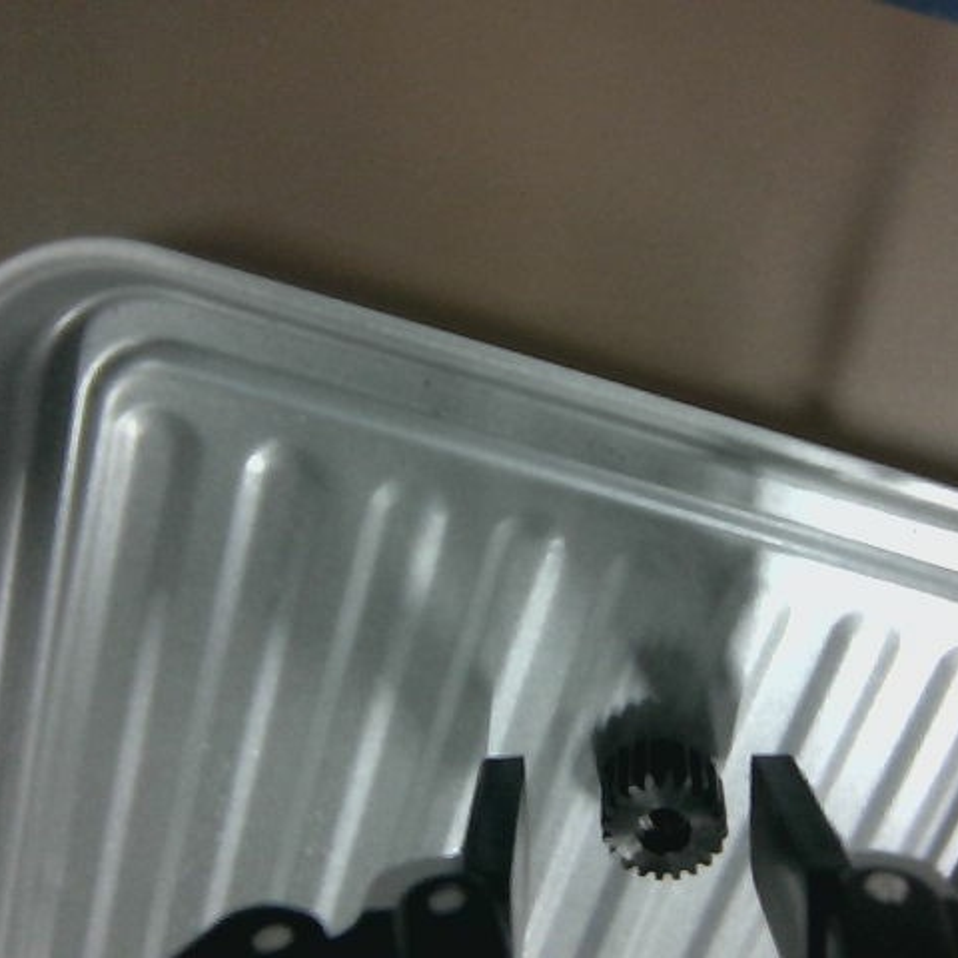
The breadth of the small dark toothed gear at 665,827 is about 2.0 cm.
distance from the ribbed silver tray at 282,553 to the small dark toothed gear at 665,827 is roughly 7.8 cm
